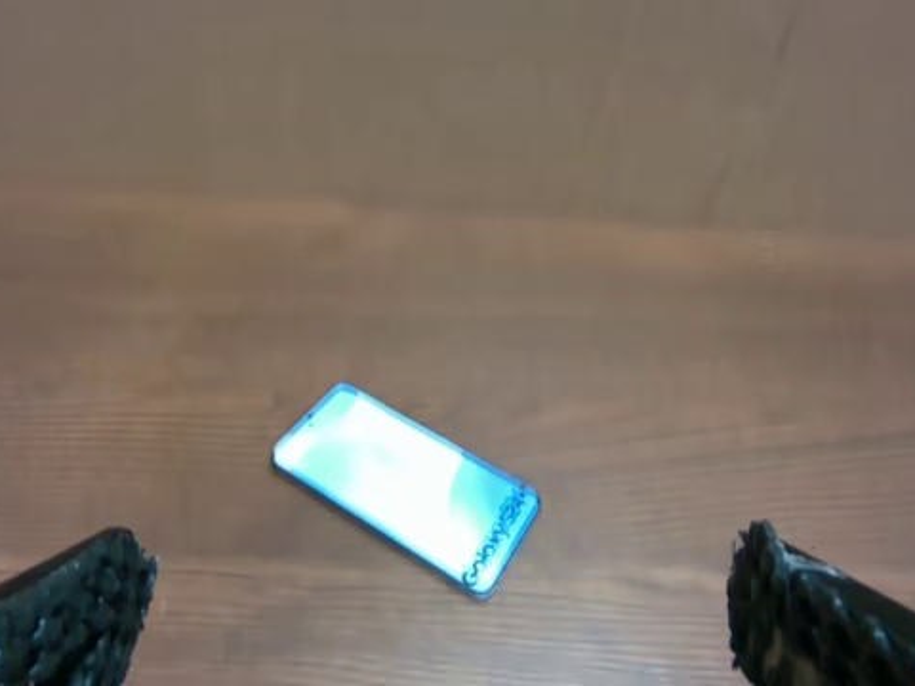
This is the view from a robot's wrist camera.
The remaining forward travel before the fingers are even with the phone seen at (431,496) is 0.22 metres.
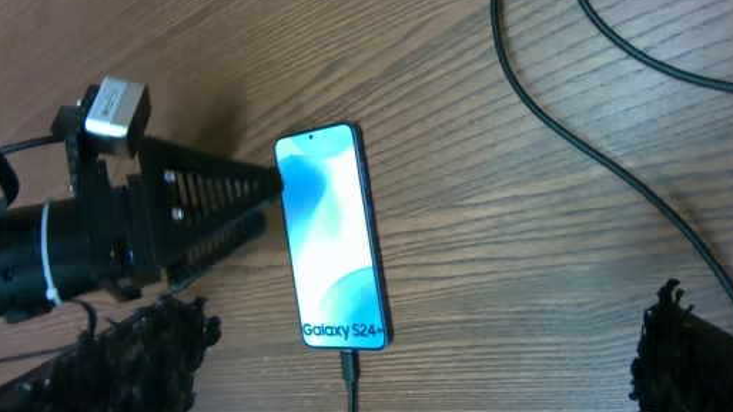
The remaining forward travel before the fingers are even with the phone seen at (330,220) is 0.21 metres.
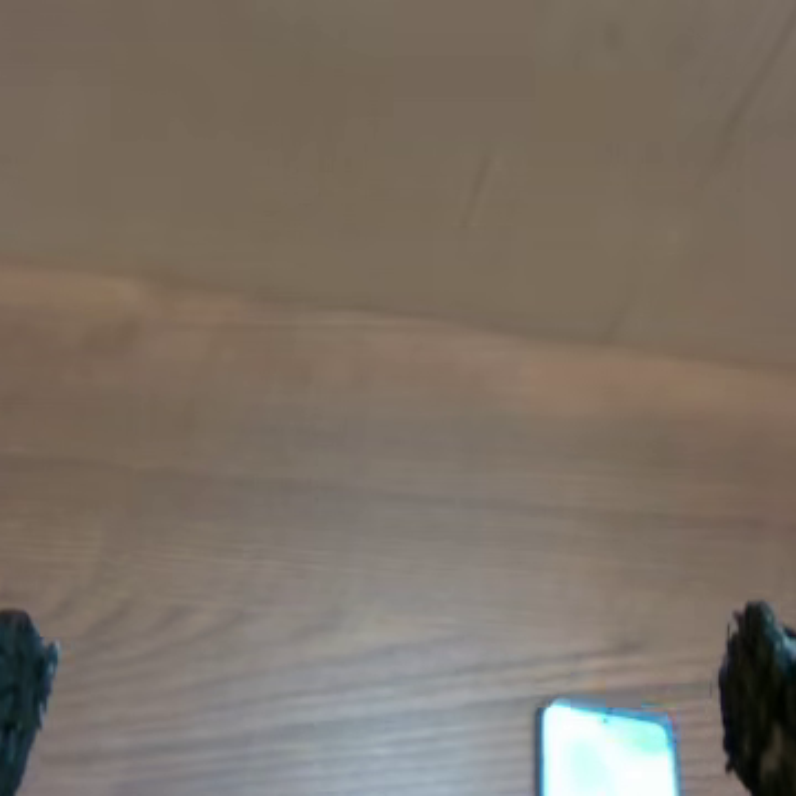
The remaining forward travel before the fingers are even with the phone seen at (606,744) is 0.20 metres.
